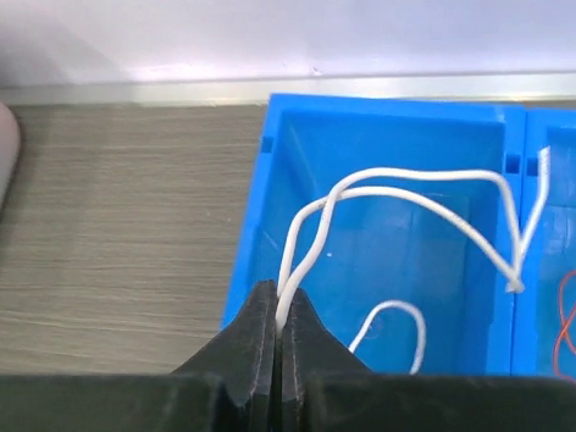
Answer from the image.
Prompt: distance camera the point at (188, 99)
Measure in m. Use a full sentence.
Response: The point at (188, 99) has a depth from the camera of 0.463 meters.

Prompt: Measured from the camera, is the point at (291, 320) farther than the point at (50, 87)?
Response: no

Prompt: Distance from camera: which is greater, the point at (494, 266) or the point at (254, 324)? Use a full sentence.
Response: Of the two, the point at (494, 266) and the point at (254, 324), the farther is the point at (494, 266).

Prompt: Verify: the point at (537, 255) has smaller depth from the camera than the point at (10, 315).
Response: yes

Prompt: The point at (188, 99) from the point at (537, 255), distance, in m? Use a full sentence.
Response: The real-world distance between the point at (188, 99) and the point at (537, 255) is approximately 0.340 meters.

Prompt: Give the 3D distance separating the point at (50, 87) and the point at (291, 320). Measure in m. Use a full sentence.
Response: Taking depth into account, the point at (50, 87) and the point at (291, 320) are 0.503 meters apart.

